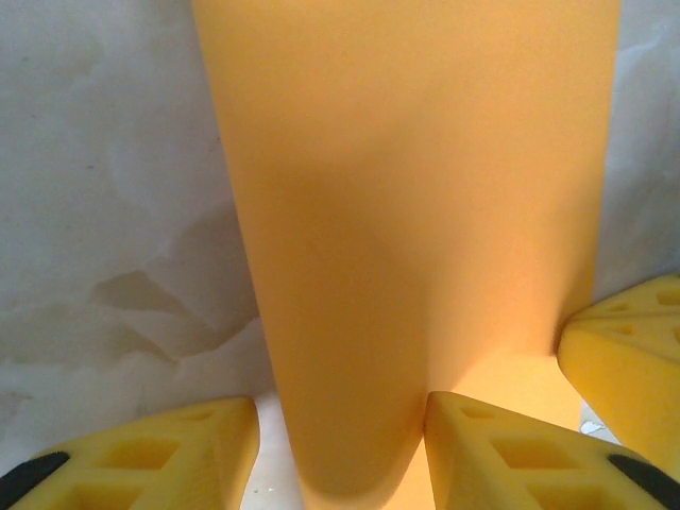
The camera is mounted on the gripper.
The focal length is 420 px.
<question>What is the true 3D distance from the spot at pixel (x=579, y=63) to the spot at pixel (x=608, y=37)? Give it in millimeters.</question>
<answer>The distance is about 9 millimeters.</answer>
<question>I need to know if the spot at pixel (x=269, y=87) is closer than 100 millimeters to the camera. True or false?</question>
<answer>True</answer>
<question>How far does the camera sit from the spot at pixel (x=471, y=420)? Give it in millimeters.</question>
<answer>Estimated at 76 millimeters.</answer>
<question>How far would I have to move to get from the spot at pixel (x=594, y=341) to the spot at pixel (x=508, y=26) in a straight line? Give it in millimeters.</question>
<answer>Around 76 millimeters.</answer>
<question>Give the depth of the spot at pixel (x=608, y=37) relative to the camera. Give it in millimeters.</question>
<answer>I'd estimate 91 millimeters.</answer>
